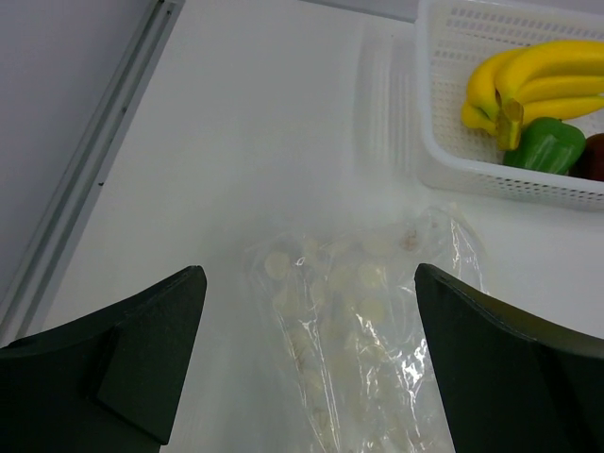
The spot at (175, 231) is how far from the camera? Answer: I'd say 0.410 m.
The spot at (310, 427) from the spot at (245, 217), distance? Answer: Around 0.228 m.
Depth reading at the spot at (389, 122)? Answer: It's 0.497 m away.
